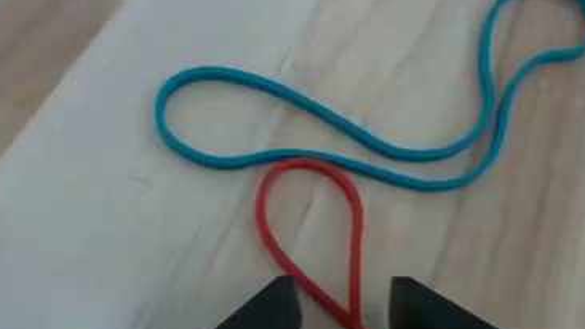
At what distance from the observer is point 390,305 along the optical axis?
0.099 metres

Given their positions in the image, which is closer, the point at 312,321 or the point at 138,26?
the point at 312,321

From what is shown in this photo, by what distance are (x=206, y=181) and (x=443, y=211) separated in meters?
0.054

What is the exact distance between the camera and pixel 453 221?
11.6 centimetres

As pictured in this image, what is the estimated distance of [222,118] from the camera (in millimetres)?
120

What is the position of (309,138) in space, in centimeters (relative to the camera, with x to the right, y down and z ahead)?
(0.4, -0.6, 12.1)

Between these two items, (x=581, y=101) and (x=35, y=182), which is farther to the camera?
(x=581, y=101)

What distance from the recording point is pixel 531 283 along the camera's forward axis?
0.113m

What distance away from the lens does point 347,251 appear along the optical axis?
11.0cm

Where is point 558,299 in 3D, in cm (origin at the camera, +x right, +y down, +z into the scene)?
(5.9, 3.0, 11.2)

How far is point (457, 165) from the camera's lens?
123 mm

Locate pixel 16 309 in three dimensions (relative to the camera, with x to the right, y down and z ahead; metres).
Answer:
(-0.052, 0.027, 0.096)

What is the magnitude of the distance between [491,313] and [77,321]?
85 millimetres

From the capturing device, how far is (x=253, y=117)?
12.1cm

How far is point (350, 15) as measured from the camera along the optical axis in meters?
0.138

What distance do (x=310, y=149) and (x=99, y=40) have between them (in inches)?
2.19

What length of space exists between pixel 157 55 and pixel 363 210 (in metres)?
0.060

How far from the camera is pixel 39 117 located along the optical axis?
0.114 m

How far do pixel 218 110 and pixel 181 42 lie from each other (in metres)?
0.021

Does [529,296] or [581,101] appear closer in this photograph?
[529,296]
